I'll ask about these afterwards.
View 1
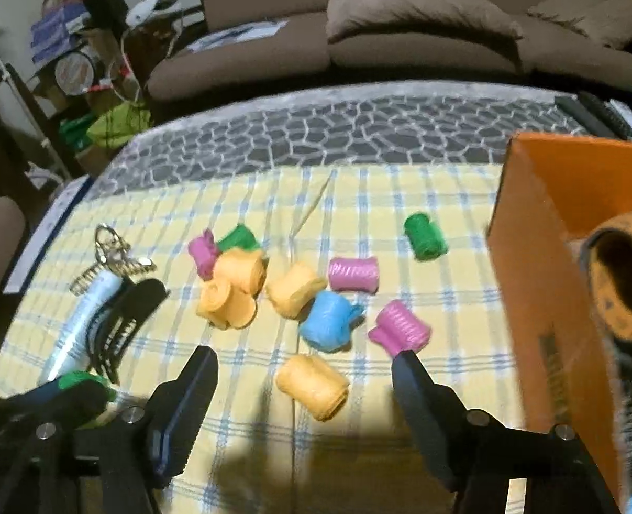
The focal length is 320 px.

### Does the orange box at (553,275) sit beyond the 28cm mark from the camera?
no

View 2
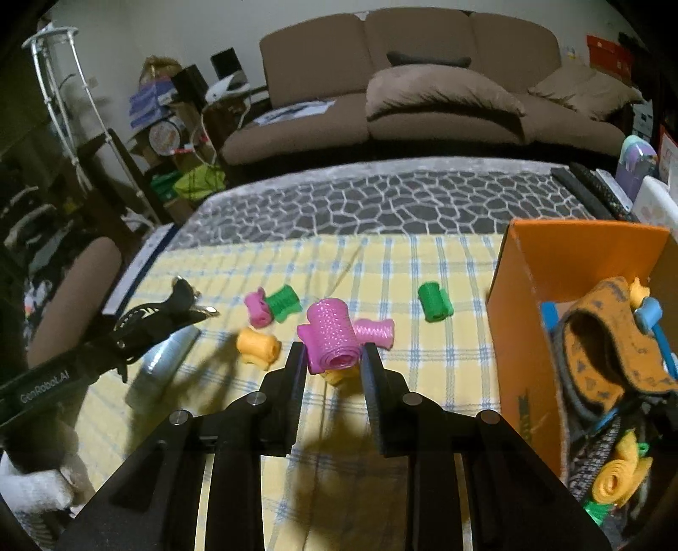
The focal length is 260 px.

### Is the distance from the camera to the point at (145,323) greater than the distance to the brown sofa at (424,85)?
no

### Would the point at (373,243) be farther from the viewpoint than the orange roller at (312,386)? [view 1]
yes

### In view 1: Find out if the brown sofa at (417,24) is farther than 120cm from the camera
no

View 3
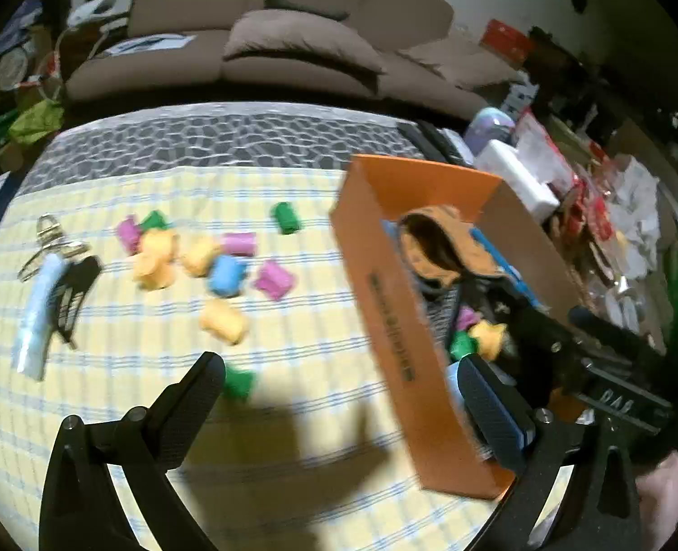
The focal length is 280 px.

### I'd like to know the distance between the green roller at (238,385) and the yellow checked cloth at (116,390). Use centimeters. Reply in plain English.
Estimated: 10.7cm.

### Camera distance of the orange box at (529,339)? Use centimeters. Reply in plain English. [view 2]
Somewhere near 10.9cm.

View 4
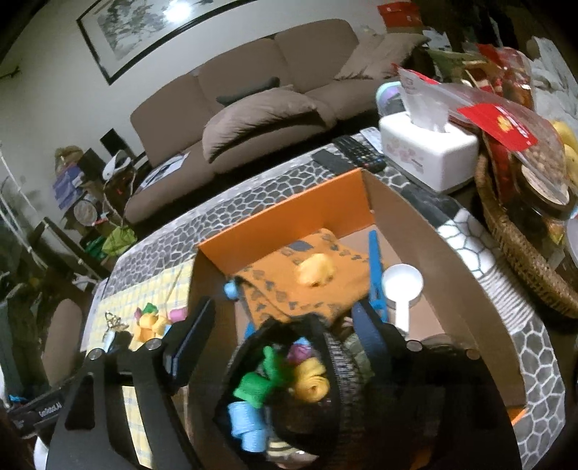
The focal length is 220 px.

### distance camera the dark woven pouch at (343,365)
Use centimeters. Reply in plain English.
12.5cm from the camera.

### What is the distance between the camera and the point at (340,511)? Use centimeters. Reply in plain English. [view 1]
13.0cm, roughly.

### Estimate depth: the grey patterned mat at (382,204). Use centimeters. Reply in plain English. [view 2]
Maybe 34.2cm.

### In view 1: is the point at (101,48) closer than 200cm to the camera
yes

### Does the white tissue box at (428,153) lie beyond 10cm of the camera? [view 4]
yes

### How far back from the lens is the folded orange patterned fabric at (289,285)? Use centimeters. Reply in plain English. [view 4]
It's roughly 22.3cm from the lens.

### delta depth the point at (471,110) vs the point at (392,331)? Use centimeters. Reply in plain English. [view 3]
That's about 83.3cm.

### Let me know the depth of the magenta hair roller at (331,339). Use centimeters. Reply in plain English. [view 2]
The camera is 11.4cm from the magenta hair roller at (331,339).

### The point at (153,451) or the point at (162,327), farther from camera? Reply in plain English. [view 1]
The point at (162,327) is farther.

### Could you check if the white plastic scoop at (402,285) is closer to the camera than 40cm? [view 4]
yes

